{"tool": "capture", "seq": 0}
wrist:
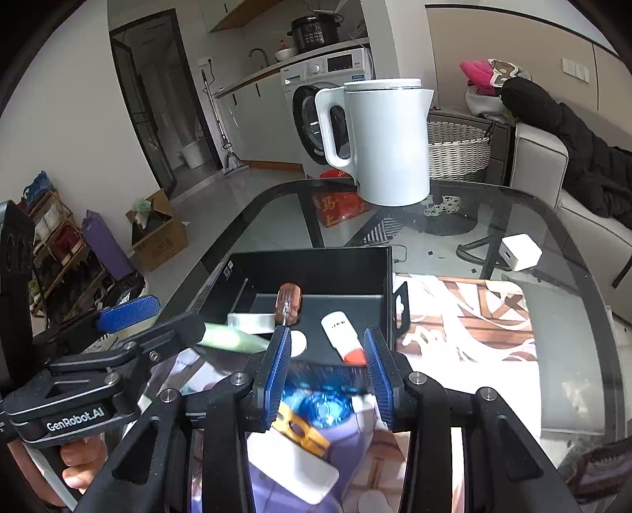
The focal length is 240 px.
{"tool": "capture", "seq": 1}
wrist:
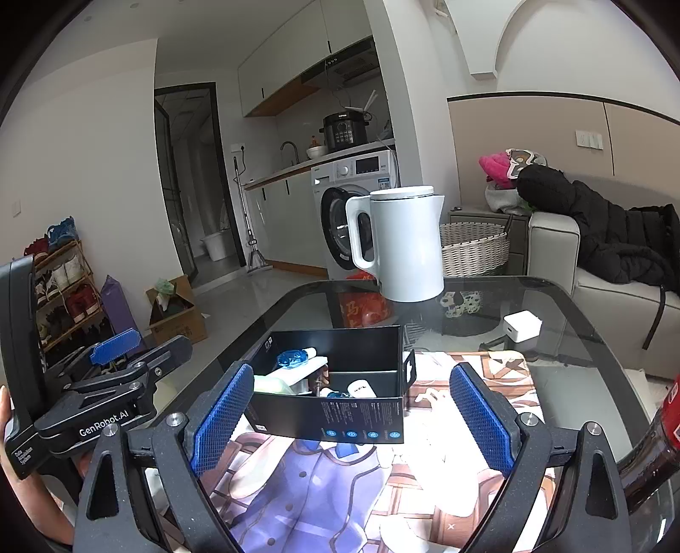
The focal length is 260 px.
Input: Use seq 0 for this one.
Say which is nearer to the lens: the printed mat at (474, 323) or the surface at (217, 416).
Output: the surface at (217, 416)
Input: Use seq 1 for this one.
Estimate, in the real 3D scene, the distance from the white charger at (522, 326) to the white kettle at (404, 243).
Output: 26.0 centimeters
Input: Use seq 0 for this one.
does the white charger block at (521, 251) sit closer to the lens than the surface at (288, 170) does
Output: yep
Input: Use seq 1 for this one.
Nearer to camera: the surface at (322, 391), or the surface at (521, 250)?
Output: the surface at (322, 391)
